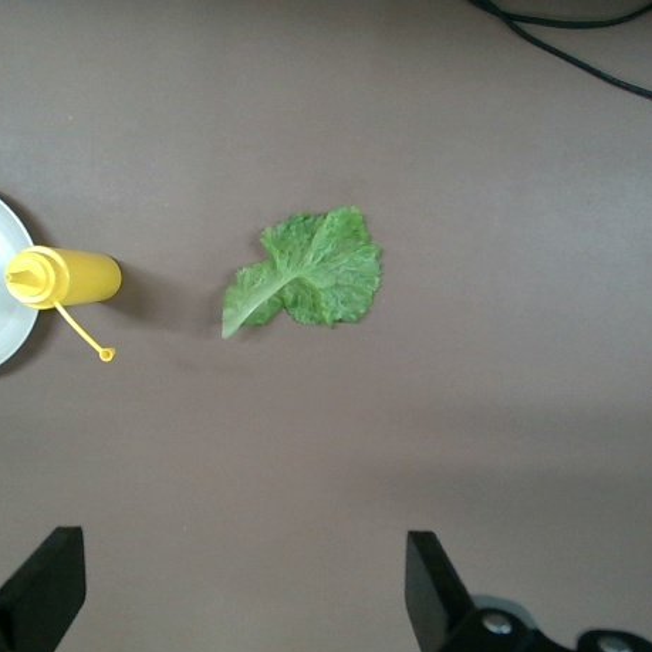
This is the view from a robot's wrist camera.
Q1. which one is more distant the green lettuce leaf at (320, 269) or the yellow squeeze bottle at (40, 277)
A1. green lettuce leaf

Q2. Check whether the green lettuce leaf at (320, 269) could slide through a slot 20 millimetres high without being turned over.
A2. Nope

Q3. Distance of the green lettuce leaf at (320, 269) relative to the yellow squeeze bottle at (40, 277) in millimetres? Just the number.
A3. 250

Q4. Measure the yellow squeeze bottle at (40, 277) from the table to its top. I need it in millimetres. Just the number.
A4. 163

